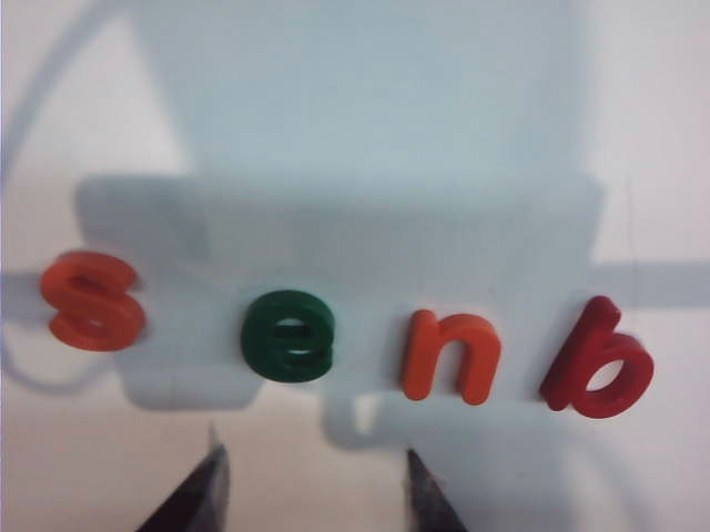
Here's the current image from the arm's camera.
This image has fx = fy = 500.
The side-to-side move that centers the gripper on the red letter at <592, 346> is six centimetres right.
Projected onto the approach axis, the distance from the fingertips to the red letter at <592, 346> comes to three centimetres.
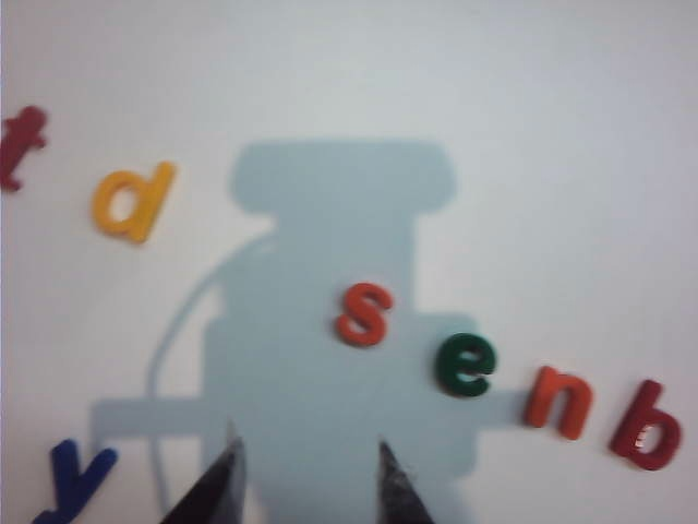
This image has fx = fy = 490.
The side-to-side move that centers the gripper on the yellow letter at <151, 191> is seven centimetres left.
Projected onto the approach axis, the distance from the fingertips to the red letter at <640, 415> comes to eight centimetres.
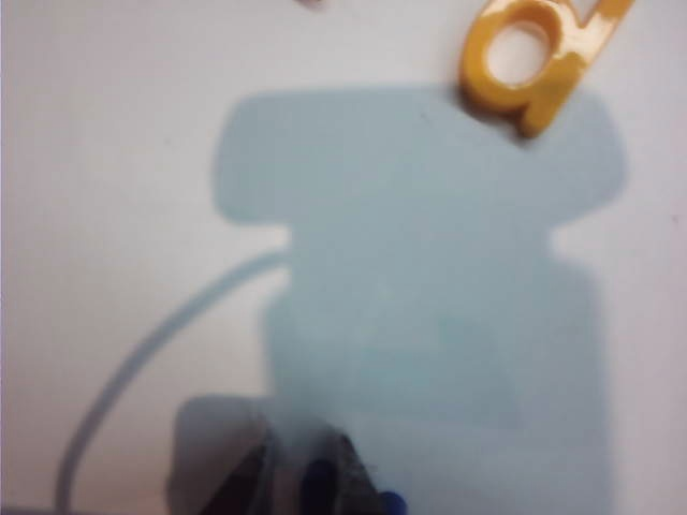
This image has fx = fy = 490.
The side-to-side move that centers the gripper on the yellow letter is five centimetres right.
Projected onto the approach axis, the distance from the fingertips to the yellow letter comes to four centimetres.
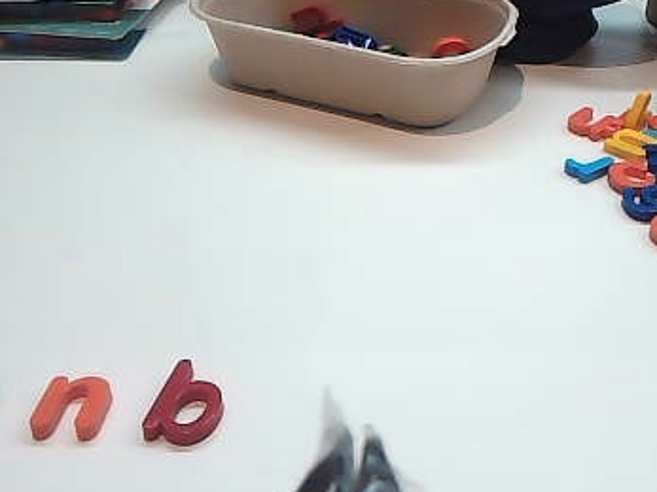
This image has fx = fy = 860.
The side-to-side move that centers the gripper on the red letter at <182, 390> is eight centimetres left.
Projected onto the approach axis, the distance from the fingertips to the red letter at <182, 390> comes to fourteen centimetres.
